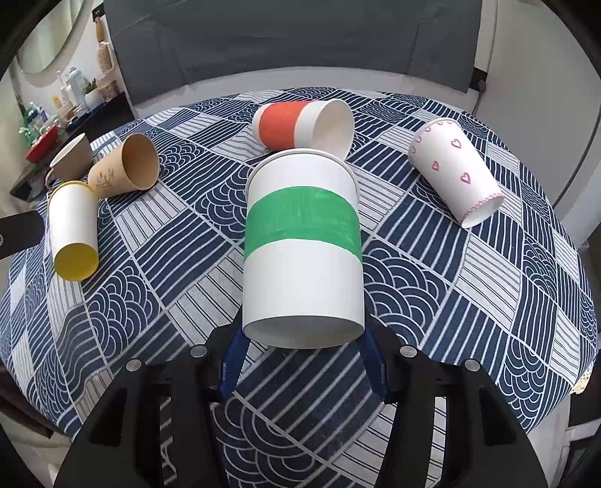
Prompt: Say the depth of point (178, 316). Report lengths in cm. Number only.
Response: 14.2

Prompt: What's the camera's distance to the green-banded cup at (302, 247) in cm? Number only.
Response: 9.0

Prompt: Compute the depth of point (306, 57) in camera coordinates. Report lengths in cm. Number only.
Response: 48.2

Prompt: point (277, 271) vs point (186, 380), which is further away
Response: point (277, 271)

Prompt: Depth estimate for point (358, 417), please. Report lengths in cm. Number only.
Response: 10.3

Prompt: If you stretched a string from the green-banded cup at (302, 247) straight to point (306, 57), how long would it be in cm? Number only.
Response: 66.8

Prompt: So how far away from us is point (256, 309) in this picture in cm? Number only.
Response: 8.5

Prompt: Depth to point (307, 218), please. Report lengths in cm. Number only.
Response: 9.6

